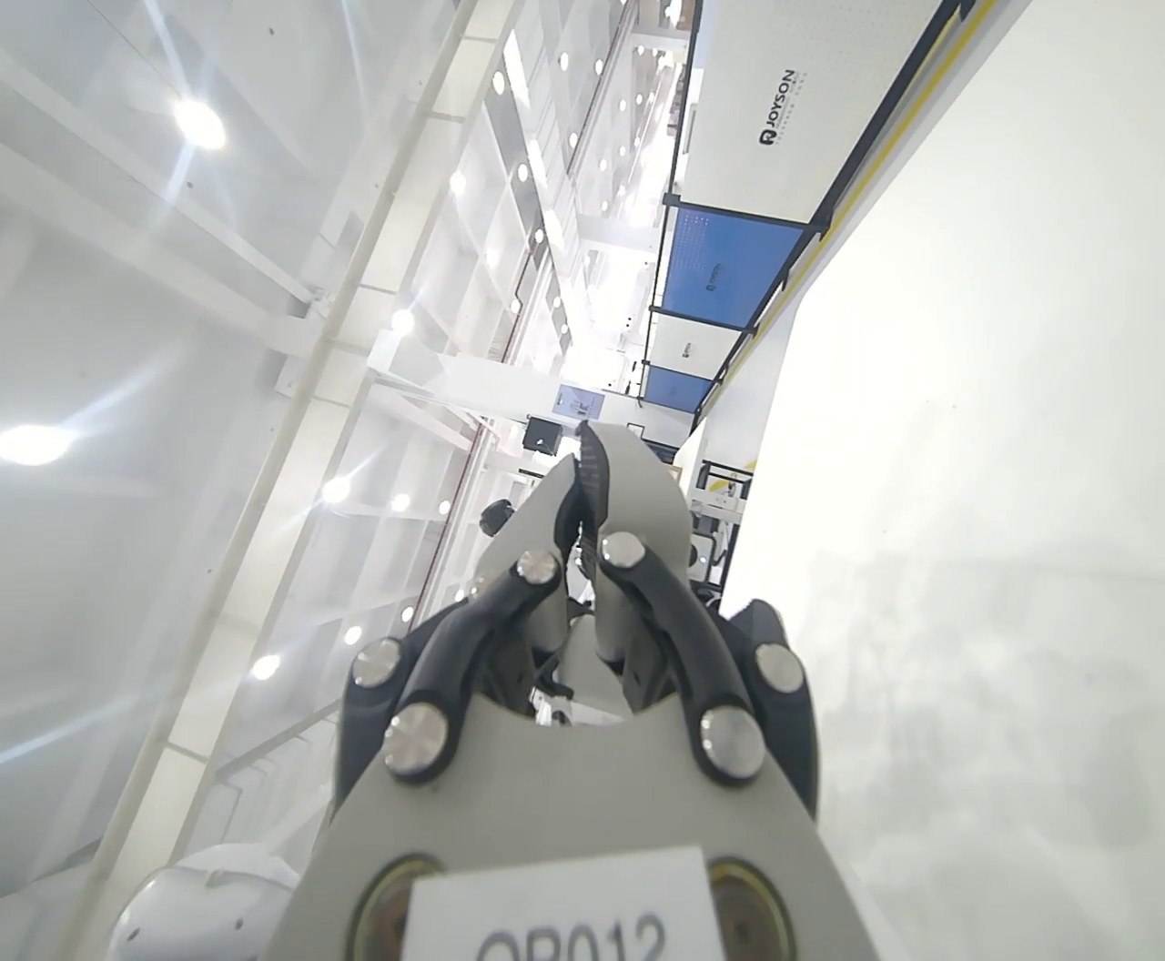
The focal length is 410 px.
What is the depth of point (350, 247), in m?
3.348
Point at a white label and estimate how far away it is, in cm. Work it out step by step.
Pixel: (644, 905)
Edges: (410, 904), (712, 904)
Size in pixels = 712 − 410 = 302 px
Actual size ≈ 3.4 cm
Distance = focal length × actual size ÷ size in pixels = 410 × 3.4 ÷ 302 = 4.6 cm
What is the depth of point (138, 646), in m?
2.758
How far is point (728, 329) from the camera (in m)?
3.479
